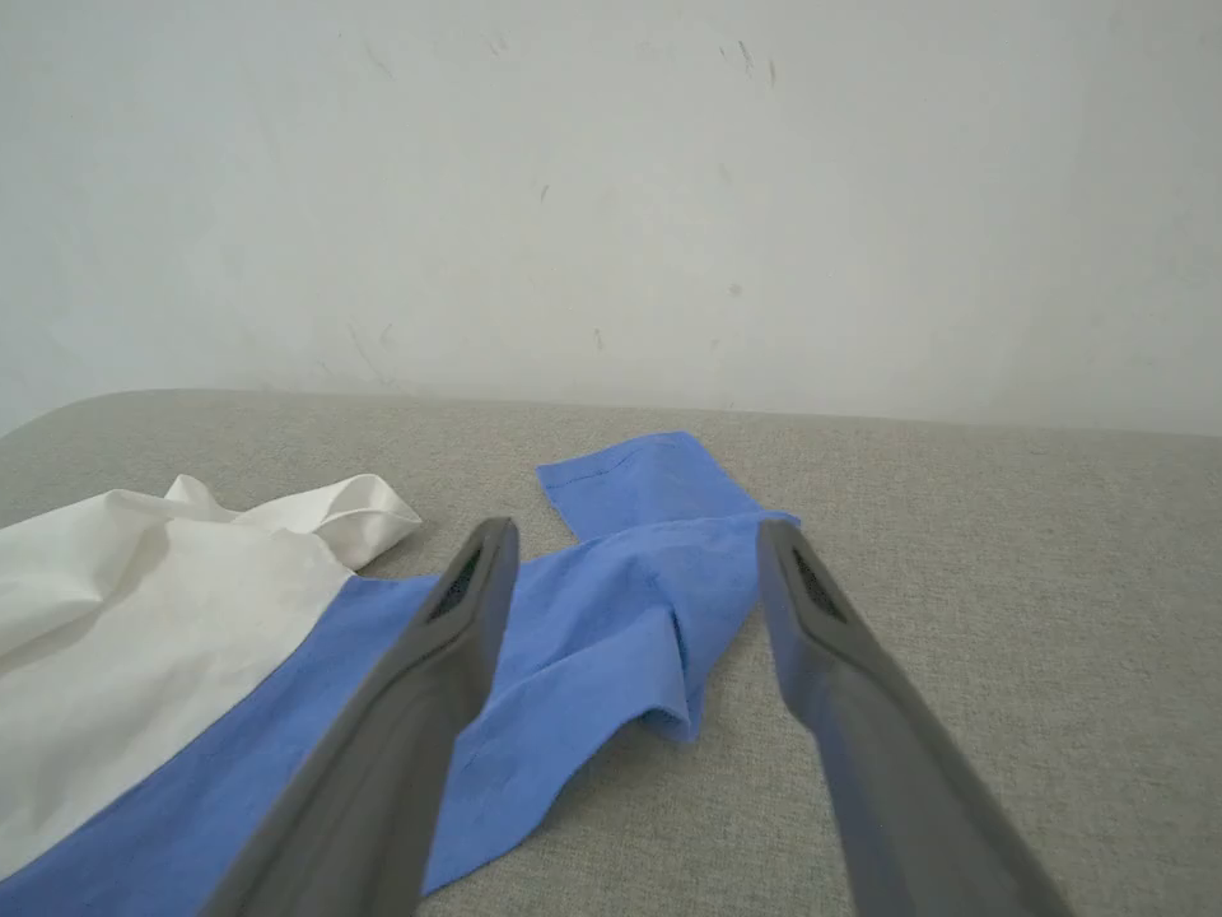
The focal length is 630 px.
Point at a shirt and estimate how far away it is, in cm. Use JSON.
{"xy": [121, 638], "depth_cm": 25.1}
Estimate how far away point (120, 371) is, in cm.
78.2
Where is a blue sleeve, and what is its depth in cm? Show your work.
Position in the image: (633, 476)
Edges: (549, 499), (723, 469)
Size in pixels = sqrt((723 - 549)^2 + (499 - 469)^2) = 177 px
Actual size ≈ 10.1 cm
Distance from the camera = focal length * actual size / size in pixels = 630 * 10.1 / 177 = 35.9 cm
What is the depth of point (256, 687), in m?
0.25
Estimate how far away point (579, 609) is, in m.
0.26
